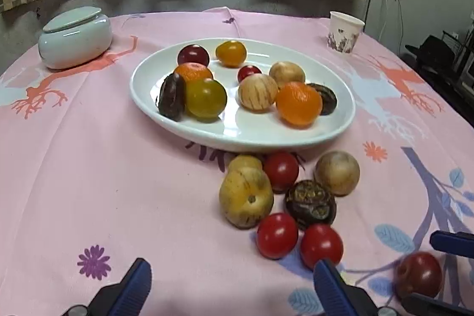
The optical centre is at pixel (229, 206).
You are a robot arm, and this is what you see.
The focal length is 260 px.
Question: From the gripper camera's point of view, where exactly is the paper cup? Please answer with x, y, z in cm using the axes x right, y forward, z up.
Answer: (21.7, 38.6, 31.2)

